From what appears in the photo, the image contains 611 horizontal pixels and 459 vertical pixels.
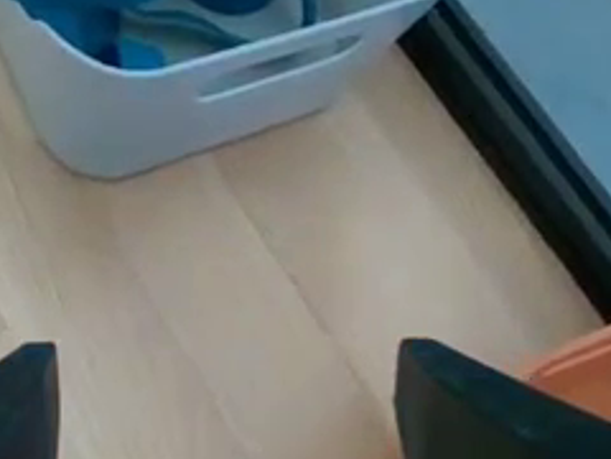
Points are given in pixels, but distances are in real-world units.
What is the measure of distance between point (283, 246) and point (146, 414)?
7.9cm

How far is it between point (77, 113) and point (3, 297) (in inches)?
2.62

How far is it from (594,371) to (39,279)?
0.19 metres

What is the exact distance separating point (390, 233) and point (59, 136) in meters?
0.13

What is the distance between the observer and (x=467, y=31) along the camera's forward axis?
343 millimetres

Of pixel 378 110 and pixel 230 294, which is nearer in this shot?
pixel 230 294

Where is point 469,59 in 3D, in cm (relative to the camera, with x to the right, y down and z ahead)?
(6.1, -6.5, 34.0)

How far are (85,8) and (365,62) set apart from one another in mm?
96

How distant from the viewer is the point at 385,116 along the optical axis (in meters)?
0.34

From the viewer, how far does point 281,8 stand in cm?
33.4

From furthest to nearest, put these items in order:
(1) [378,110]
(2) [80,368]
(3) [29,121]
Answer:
(1) [378,110] → (3) [29,121] → (2) [80,368]

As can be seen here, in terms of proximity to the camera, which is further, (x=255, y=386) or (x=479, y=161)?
(x=479, y=161)

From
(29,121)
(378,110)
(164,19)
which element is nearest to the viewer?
(29,121)

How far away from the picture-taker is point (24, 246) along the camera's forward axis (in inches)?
10.50

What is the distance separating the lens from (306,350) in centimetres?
28.9

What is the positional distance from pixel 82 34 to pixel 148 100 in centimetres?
5.4

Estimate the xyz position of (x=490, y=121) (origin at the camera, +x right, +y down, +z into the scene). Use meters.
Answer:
(0.068, -0.042, 0.340)

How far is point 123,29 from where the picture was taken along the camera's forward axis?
303 mm

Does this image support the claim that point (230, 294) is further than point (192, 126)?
Yes

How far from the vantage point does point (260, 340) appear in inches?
11.21

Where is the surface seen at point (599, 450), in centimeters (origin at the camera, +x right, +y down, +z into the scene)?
(2.5, 1.9, 7.9)

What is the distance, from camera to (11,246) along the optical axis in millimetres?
265

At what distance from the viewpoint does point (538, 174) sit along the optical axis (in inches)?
13.28
